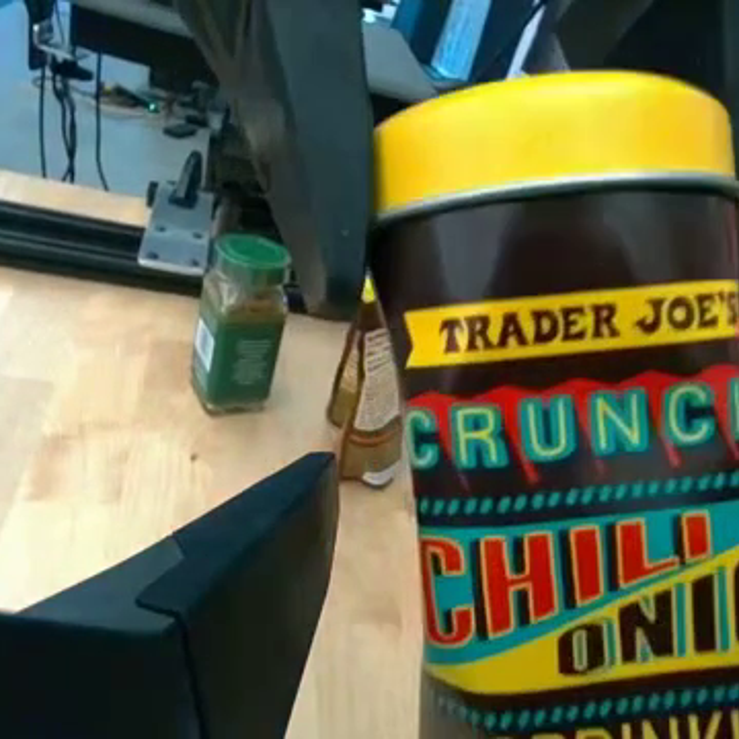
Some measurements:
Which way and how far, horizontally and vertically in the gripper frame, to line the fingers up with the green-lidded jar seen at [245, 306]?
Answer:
left 12.7cm, then down 3.8cm
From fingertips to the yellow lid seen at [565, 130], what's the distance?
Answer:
6.4cm
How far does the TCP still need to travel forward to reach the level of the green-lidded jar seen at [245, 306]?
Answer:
27.9cm
